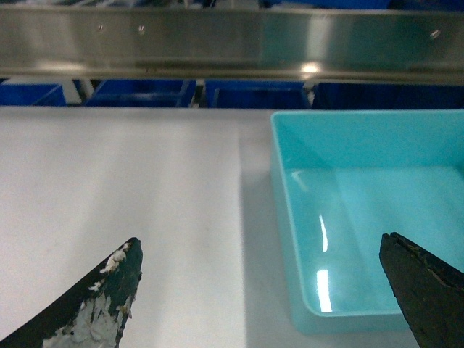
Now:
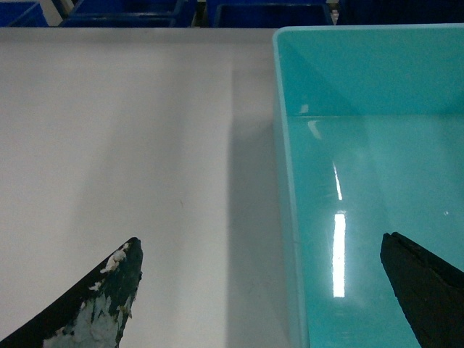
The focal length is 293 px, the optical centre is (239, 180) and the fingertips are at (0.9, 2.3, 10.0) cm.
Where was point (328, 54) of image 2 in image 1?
[311, 128]
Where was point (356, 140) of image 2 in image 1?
[331, 185]
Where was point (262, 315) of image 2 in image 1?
[271, 304]
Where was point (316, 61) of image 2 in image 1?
[302, 134]
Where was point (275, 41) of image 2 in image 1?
[272, 120]
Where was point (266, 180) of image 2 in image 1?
[268, 212]
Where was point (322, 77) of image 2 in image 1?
[306, 144]
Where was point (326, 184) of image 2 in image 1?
[312, 214]
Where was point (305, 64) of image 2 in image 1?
[294, 135]
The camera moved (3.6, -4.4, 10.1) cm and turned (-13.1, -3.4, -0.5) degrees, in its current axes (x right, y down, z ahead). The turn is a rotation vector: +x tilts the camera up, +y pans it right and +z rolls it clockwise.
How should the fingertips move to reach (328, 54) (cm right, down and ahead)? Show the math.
Same point in image 1: (311, 128)
Lens distortion: small
Without the rotation = (311, 128) rotated by (13.1, 3.4, 0.5) degrees = (337, 54)
Parallax in x = 337 - 328 = 9 px, too small to triangulate
Depth by eye: about 24.1 cm
Right of the camera = (x - centre x) * depth / focal length = (328 - 239) * 24.1 / 293 = 7.3 cm
Down from the camera = (y - centre y) * depth / focal length = (54 - 180) * 24.1 / 293 = -10.4 cm
Offset = (right, down, depth) - fingertips = (7.3, -10.4, 24.1) - (0.9, 2.3, 10.0) = (6.4, -12.7, 14.1) cm
Is that point where the fingertips would close? no
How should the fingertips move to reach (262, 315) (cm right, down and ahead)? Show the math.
Same point in image 1: (271, 304)
Lens distortion: small
Without the rotation = (271, 304) rotated by (13.1, 3.4, 0.5) degrees = (285, 232)
Parallax in y = 232 - 315 = -83 px
Pixels from centre = 232 - 180 = 52 px
Depth = (focal length * move down - pixels from centre * move ahead) / parallax = (293 * (-4.4) - 52 * 10.1) / (-83) = (-1289.2 - 525.2) / (-83) = -1814.4 / (-83) = 21.9 cm
Right of the camera = (x - centre x) * depth / focal length = (262 - 239) * 21.9 / 293 = 1.7 cm
Down from the camera = (y - centre y) * depth / focal length = (315 - 180) * 21.9 / 293 = 10.1 cm
Offset = (right, down, depth) - fingertips = (1.7, 10.1, 21.9) - (0.9, 2.3, 10.0) = (0.8, 7.8, 11.9) cm
Is that point where the fingertips would close? no
